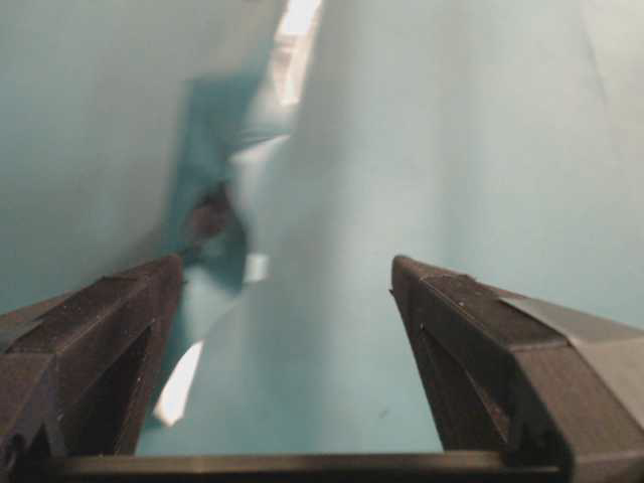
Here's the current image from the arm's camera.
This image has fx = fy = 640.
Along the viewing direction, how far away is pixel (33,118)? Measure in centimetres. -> 24.4 centimetres from the camera.
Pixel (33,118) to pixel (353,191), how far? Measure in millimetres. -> About 128 millimetres apart.
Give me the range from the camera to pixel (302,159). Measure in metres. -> 0.266 metres from the camera.
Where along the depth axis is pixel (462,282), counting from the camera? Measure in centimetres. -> It's about 12.1 centimetres away.
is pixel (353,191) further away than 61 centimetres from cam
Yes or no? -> No.
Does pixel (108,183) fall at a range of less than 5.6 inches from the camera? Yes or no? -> No.
